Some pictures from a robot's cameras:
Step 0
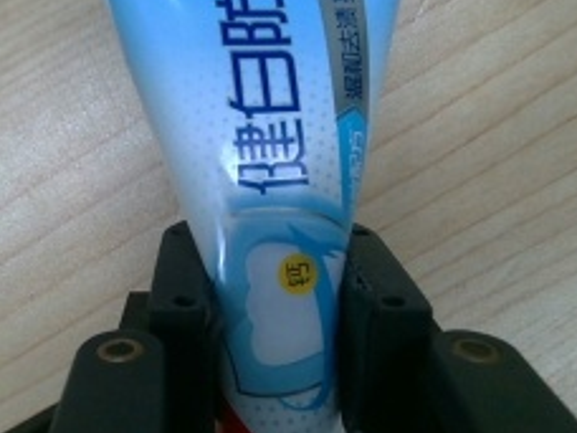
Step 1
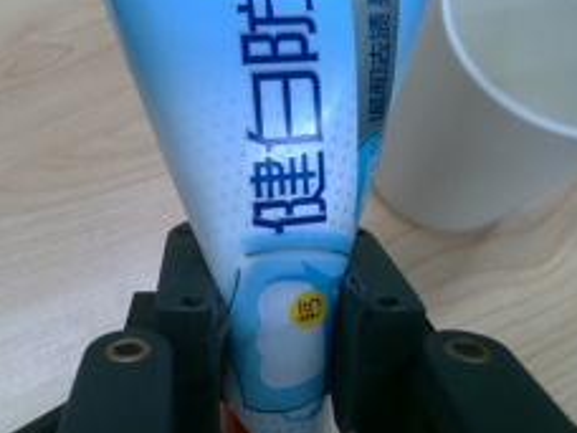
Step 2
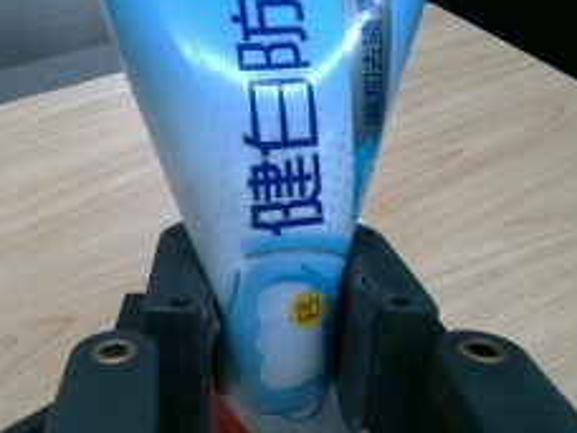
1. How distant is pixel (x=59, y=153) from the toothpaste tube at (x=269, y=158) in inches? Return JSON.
{"result_in": 10.7}
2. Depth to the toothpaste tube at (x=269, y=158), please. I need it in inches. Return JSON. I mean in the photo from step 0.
{"result_in": 3.1}
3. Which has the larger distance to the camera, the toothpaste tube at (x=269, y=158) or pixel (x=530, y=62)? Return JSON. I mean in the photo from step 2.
{"result": "pixel (x=530, y=62)"}
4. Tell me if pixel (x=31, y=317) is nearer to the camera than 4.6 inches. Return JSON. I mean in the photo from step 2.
{"result": false}
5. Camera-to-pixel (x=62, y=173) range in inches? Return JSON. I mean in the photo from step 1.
{"result_in": 8.9}
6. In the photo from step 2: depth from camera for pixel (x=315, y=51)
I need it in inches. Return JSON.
{"result_in": 3.2}
